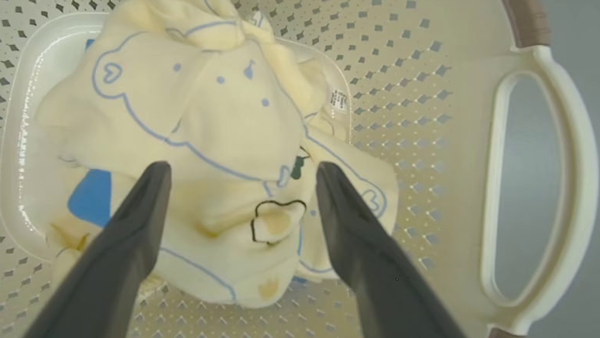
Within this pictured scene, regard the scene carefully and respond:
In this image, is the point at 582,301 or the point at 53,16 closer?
the point at 53,16

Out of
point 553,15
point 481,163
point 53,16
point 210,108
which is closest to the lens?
point 210,108

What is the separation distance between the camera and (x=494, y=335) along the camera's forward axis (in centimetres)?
16.1

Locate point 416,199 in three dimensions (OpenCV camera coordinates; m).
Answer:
(0.056, 0.014, 0.200)

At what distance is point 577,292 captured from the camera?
0.401m

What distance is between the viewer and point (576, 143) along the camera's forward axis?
0.456 feet

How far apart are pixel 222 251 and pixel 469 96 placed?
0.410 ft

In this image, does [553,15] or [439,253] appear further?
[553,15]

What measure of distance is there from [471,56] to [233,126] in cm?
11.0

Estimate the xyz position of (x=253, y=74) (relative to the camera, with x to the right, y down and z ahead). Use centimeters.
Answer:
(-1.8, -3.7, 14.5)

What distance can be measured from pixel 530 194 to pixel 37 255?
0.392 meters

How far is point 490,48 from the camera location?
166mm

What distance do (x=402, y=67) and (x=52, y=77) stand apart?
0.217 metres

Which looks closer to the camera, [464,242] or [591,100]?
[464,242]

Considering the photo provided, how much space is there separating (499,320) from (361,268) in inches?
4.08

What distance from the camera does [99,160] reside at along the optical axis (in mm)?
142

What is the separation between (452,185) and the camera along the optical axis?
0.184 meters

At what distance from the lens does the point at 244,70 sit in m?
0.143

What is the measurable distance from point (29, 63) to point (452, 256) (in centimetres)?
26.8

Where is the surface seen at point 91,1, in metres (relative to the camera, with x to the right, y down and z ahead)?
(-0.130, -0.104, 0.212)

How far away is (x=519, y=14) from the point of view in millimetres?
153

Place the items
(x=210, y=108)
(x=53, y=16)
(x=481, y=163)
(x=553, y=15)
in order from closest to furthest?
1. (x=210, y=108)
2. (x=481, y=163)
3. (x=53, y=16)
4. (x=553, y=15)

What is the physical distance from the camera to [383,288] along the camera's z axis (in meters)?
0.077
